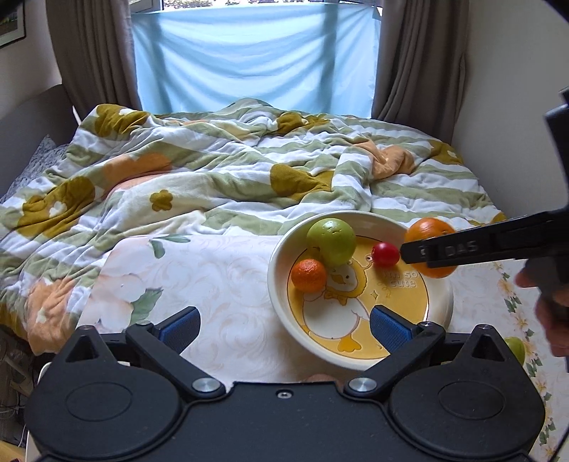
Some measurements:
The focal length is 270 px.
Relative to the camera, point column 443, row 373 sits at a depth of 5.8 centimeters.
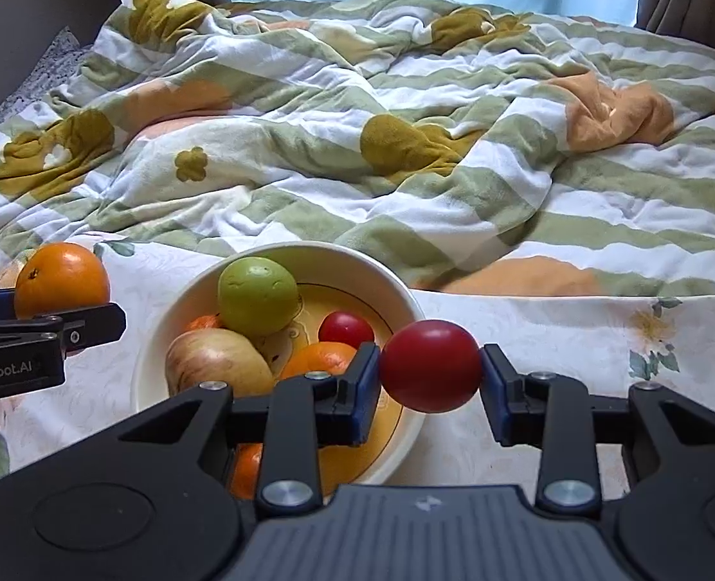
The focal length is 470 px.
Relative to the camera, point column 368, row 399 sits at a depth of 11.7 centimeters.
